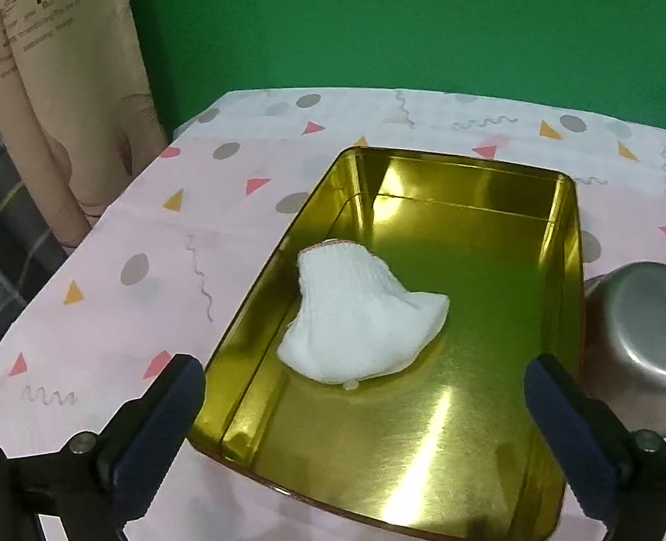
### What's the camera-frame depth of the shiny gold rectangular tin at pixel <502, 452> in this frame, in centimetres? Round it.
18

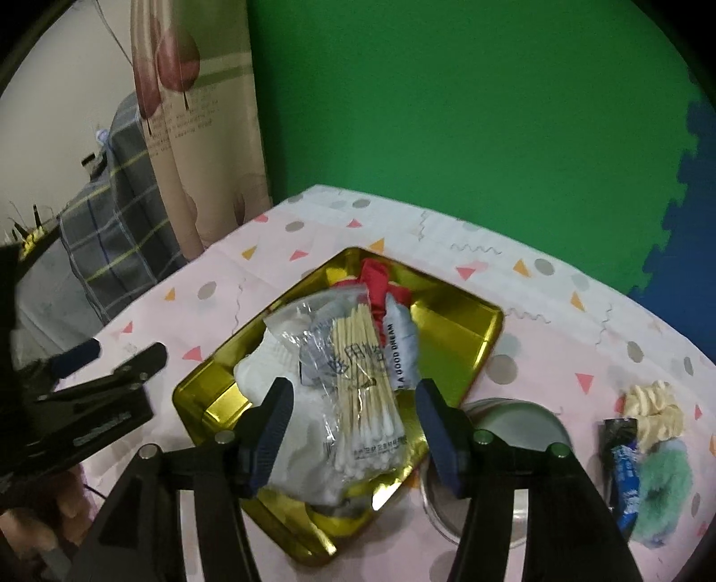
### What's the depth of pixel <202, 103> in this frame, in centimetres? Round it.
32

